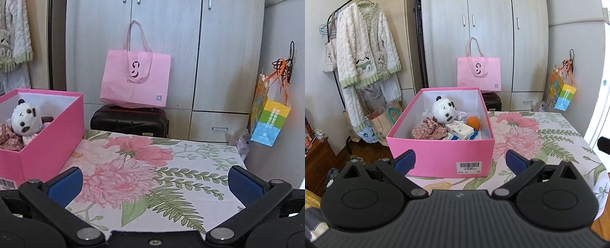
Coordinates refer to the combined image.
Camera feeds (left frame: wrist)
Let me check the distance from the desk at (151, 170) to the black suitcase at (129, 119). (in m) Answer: ~0.592 metres.
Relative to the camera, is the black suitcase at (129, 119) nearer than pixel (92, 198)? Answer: No.
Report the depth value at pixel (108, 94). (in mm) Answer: ~1044 millimetres.
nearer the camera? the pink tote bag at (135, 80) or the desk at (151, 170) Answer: The desk.
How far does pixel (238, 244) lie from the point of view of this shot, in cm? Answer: ~5.3 centimetres.
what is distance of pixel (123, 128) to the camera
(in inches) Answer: ~40.3 inches.
